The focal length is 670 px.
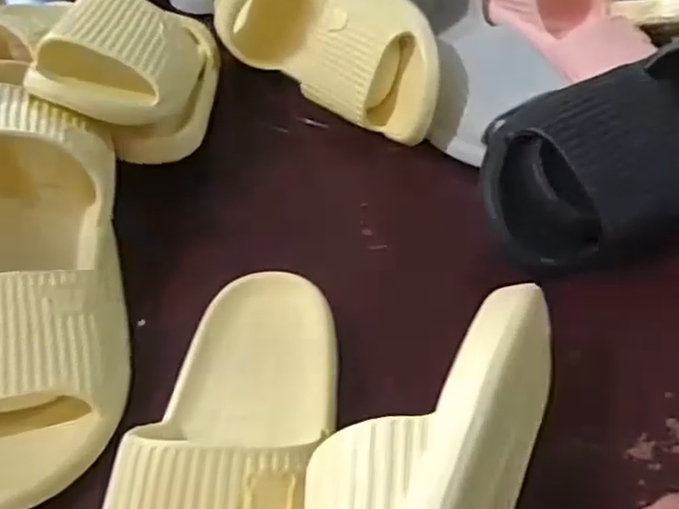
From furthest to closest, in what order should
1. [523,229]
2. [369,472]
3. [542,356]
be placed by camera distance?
[523,229] → [542,356] → [369,472]

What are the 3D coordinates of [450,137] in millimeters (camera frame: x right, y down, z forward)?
(87, -93, 525)

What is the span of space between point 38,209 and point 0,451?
0.158m

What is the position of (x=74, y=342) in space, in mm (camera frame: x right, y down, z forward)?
(-146, 48, 372)

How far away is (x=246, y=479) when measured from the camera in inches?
11.58

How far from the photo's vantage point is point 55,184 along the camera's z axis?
442 mm

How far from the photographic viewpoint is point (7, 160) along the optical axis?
41.1cm

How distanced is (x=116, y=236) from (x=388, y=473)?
11.27 inches

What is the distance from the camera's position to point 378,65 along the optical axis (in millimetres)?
514

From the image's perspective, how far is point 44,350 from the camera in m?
0.366

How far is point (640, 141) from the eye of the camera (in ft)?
1.497

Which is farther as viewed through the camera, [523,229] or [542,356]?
[523,229]

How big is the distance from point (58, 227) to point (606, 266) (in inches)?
14.60

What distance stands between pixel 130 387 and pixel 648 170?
36.9 cm

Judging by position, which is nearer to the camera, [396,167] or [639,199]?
[639,199]

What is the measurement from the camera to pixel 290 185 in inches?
21.72

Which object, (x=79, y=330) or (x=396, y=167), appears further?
(x=396, y=167)

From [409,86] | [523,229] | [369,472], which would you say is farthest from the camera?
[409,86]

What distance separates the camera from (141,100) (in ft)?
1.539

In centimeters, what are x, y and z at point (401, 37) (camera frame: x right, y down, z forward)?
(4.8, -17.1, 51.8)

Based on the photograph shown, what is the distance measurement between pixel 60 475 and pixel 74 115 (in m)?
0.224

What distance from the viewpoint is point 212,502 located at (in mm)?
289

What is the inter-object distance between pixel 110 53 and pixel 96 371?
21.2 cm
